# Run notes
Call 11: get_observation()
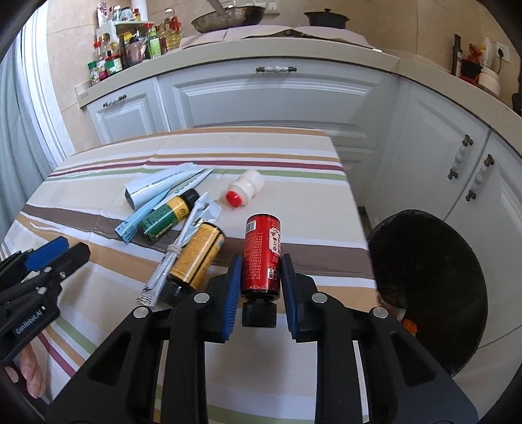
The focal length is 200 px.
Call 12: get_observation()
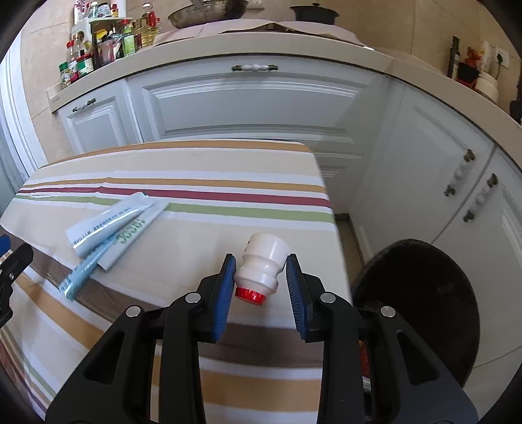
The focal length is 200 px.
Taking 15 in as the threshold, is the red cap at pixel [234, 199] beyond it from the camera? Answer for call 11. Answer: No
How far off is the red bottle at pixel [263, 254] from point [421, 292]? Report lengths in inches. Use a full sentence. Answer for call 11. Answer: The red bottle at pixel [263, 254] lies at a distance from point [421, 292] of about 15.7 in.
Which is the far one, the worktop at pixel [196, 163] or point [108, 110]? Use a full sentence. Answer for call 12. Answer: Of the worktop at pixel [196, 163] and point [108, 110], the more remote from the camera is point [108, 110].
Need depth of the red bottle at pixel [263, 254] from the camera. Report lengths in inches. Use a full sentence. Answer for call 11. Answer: Seen from the camera, the red bottle at pixel [263, 254] lies at a depth of 4.5 in.
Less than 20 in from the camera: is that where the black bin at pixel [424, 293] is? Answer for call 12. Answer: Yes
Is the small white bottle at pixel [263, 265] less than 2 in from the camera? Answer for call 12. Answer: No
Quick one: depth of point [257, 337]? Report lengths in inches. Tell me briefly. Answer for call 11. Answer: The range from the camera to point [257, 337] is 4.5 in.
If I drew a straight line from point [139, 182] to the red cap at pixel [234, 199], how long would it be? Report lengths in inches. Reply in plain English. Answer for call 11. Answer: Straight-line distance, point [139, 182] to the red cap at pixel [234, 199]: 4.5 in.
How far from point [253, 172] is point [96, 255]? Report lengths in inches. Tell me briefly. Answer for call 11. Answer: From point [96, 255] to point [253, 172] it is 7.7 in.
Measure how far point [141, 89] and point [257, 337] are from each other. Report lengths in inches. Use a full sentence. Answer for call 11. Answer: Taking depth into account, point [141, 89] and point [257, 337] are 29.9 in apart.
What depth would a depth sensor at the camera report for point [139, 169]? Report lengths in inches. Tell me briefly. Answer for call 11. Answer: The range from the camera to point [139, 169] is 10.6 in.
